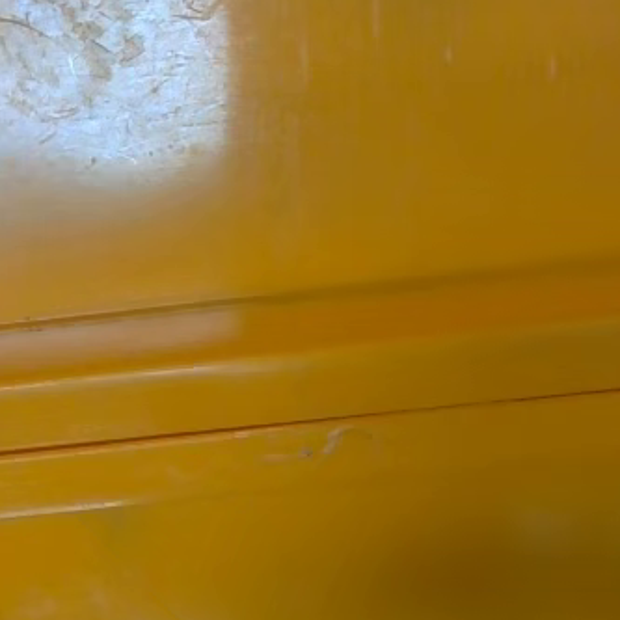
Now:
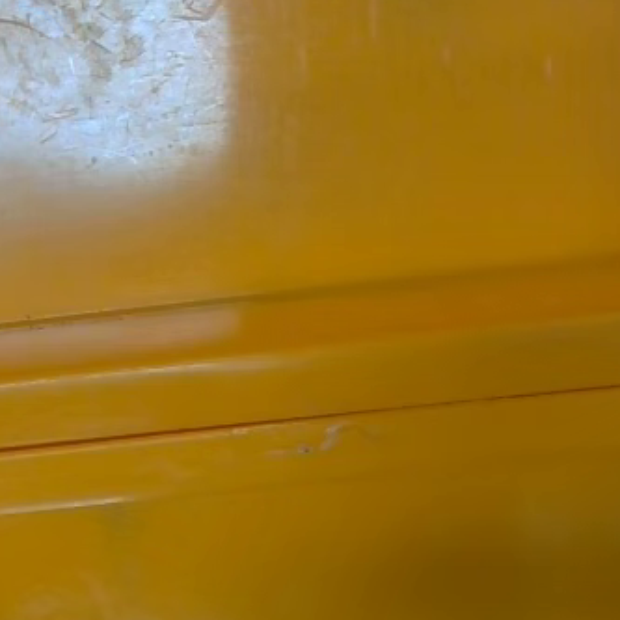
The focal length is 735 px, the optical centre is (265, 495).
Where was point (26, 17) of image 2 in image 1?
[25, 16]
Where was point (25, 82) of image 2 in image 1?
[24, 82]
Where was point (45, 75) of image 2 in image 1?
[44, 75]
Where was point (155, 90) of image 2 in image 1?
[155, 90]
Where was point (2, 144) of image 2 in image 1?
[1, 144]
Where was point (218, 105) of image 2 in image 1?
[219, 105]
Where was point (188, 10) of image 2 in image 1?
[189, 9]
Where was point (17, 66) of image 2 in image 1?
[16, 65]
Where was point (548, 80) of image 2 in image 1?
[551, 81]
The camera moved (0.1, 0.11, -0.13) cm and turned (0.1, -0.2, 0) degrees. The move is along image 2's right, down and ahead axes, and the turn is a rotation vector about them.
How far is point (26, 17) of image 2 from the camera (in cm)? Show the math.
In image 1: (25, 16)
Lens distortion: too large to triangulate
Estimated depth ≈ 18.8 cm
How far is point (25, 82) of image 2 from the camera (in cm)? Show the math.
In image 1: (24, 82)
Lens distortion: small
Corrected for the turn = (24, 82) rotated by (-0.1, 0.2, 0) degrees = (27, 84)
Parallax in x = 27 - 25 = 2 px, too small to triangulate
Estimated depth ≈ 19.3 cm
